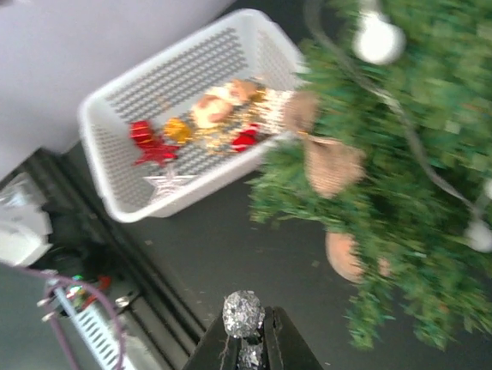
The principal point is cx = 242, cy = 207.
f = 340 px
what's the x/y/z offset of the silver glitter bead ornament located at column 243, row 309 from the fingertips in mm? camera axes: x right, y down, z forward [-3, -11, -23]
